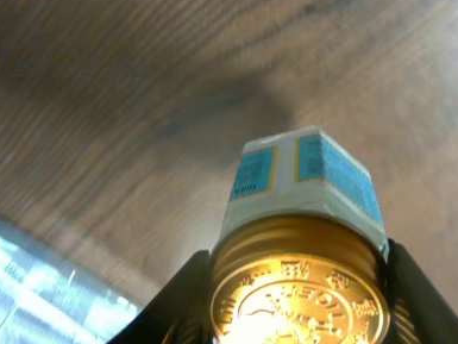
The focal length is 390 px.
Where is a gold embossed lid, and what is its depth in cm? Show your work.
Position in the image: (297, 268)
Opposite edges: (213, 279), (380, 279)
Apparent span = 380 - 213 = 167 px
True span: about 3.2 cm
Distance from the camera = focal length * true span / apparent span = 390 * 3.2 / 167 = 7.5 cm
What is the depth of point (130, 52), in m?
0.132
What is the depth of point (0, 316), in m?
0.144
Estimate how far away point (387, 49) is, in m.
0.128
